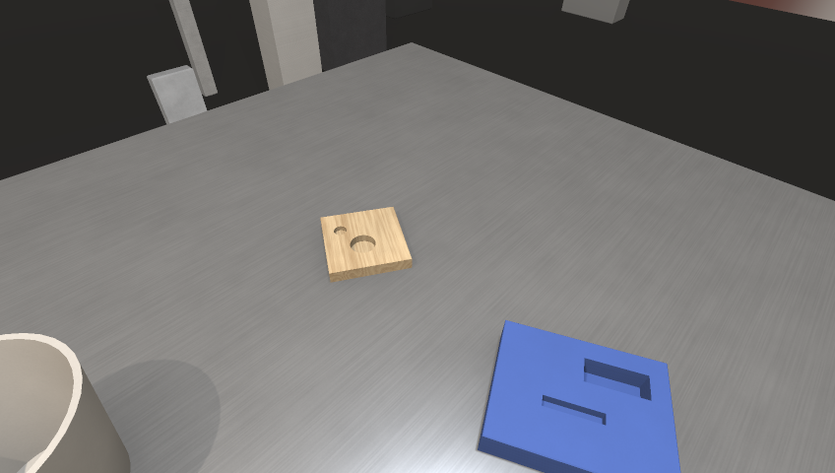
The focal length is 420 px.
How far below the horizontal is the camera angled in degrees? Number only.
43

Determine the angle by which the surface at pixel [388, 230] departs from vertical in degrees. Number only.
90

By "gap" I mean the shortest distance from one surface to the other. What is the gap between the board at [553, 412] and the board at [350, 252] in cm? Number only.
9

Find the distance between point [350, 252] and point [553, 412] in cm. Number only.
18

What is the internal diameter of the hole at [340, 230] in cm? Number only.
1

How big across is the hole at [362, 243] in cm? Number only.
2

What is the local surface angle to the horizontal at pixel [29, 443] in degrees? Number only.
80

